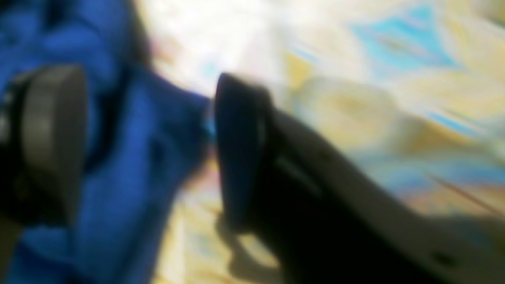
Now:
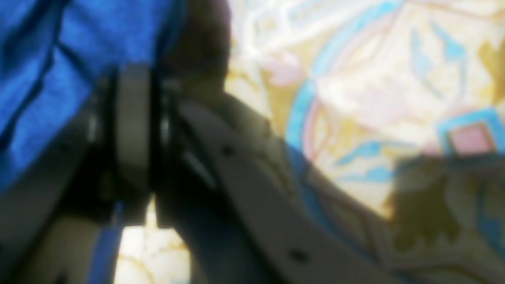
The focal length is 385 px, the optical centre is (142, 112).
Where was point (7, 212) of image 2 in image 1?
on the gripper
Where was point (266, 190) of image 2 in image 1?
on the gripper
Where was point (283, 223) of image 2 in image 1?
on the gripper
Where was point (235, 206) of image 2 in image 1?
on the gripper
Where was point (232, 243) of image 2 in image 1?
on the gripper
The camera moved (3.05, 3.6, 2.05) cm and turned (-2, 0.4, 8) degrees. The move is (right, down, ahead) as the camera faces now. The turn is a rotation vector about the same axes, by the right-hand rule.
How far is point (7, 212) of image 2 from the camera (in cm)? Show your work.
In image 1: it moves with the camera, so can't triangulate
Depth ≈ 6.6 cm
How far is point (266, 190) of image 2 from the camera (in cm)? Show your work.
In image 1: it moves with the camera, so can't triangulate
Depth ≈ 7.2 cm
